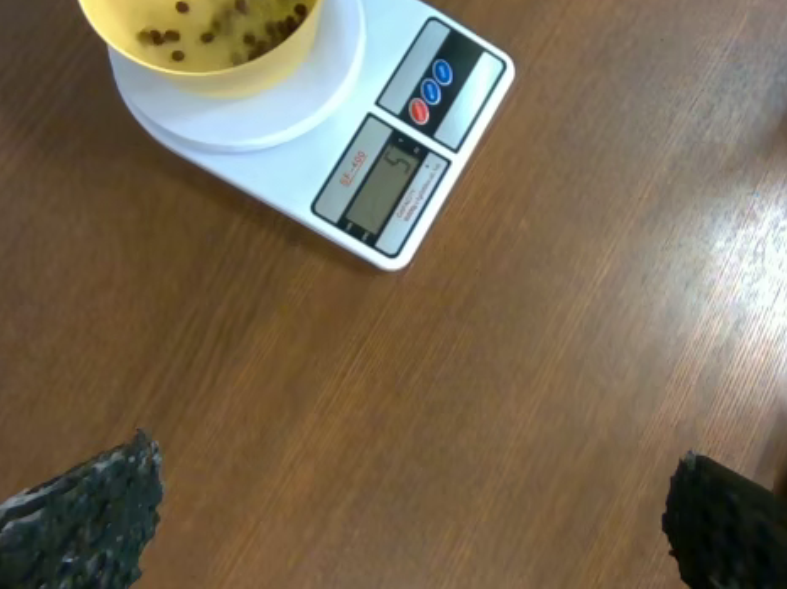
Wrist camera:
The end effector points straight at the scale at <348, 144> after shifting 1.7 in left and 0.3 in up.
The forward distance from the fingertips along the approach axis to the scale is 9.6 in.
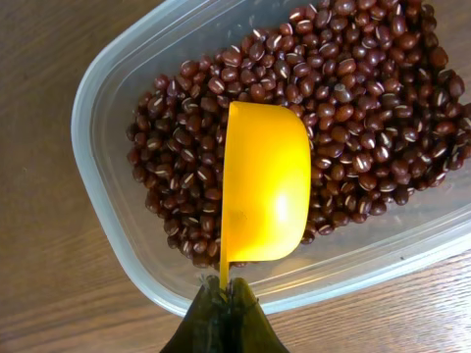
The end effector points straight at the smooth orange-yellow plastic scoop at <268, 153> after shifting 0.5 in right and 1.4 in up.
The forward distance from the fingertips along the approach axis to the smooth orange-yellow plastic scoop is 0.9 in.
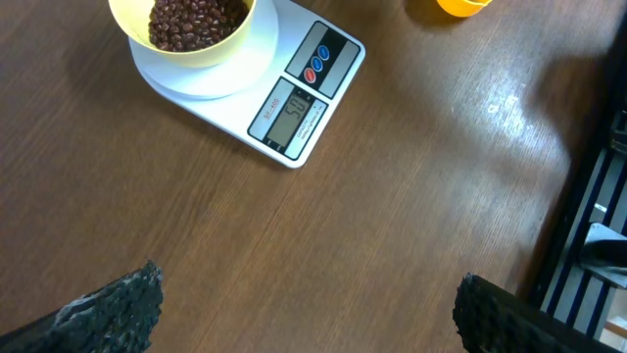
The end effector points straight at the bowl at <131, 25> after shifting 5.9 in left and 2.7 in up.
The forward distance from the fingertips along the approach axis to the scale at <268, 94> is 9.6 in.
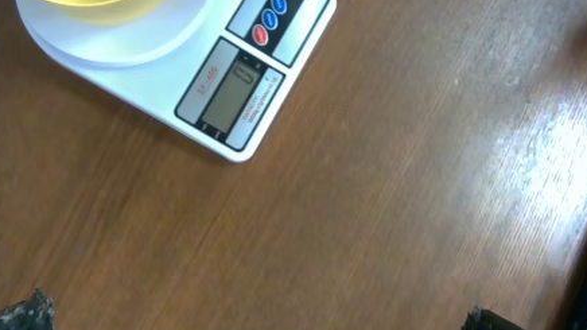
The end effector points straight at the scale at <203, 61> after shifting 1.7 in left and 0.3 in up.
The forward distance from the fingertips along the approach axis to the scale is 9.6 in.
